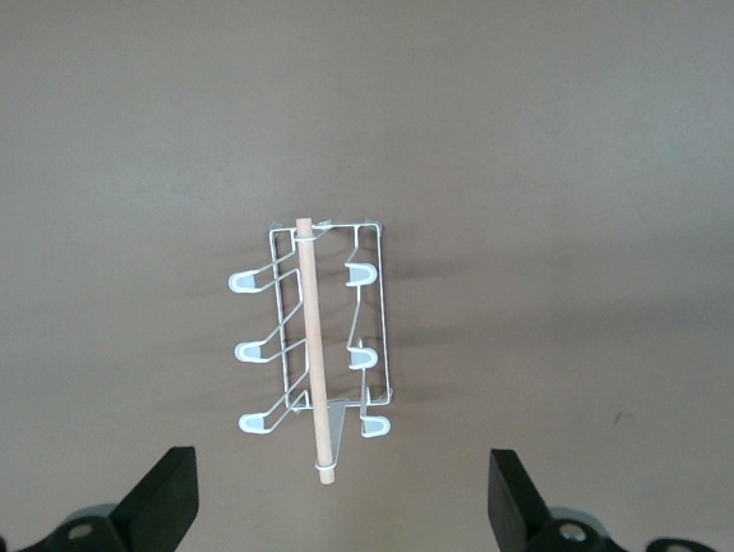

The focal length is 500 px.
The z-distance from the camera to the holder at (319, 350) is 44.6 cm.
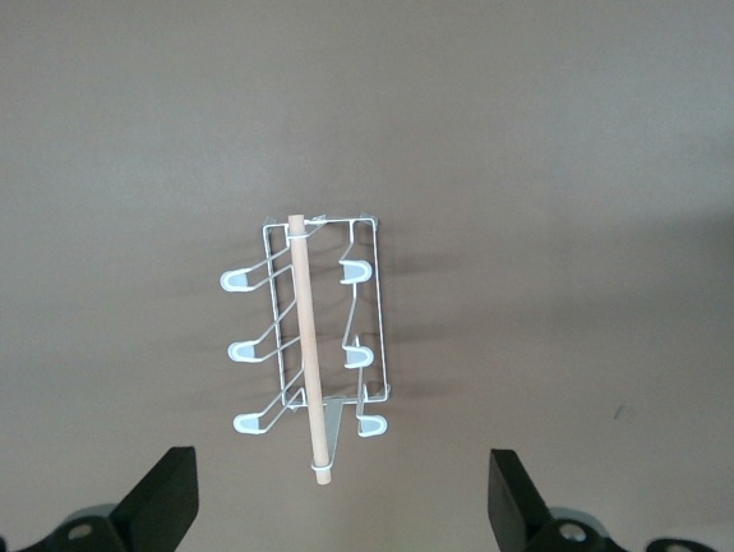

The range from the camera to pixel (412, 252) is 59.6 cm.
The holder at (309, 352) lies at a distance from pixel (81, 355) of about 37.0 cm.
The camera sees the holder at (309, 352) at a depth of 43.5 cm.
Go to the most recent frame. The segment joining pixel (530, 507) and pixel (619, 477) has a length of 63.3 cm.
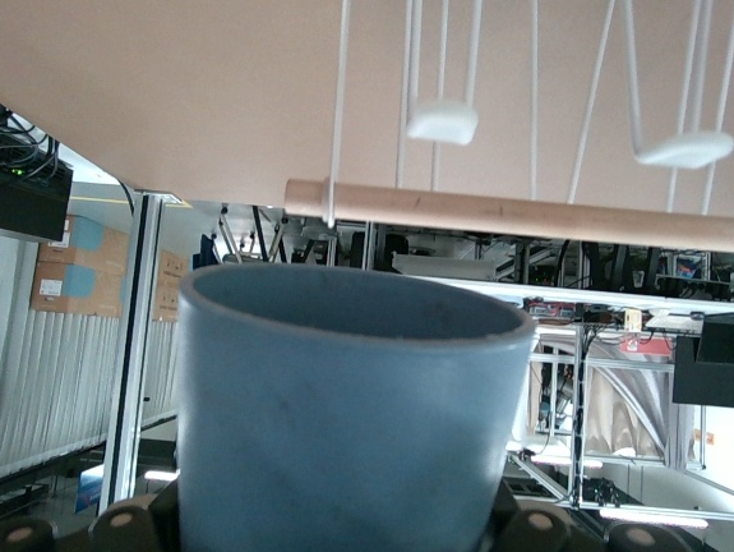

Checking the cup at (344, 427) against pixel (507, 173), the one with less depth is the cup at (344, 427).
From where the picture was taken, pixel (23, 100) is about 54.3 cm away.
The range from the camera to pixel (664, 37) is 34.5 cm.
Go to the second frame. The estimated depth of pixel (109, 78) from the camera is 57.4 cm.
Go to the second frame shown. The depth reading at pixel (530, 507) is 11.5 cm.
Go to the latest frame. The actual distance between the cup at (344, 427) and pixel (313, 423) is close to 0.5 cm.
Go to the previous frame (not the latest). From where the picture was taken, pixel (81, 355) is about 62.7 cm away.
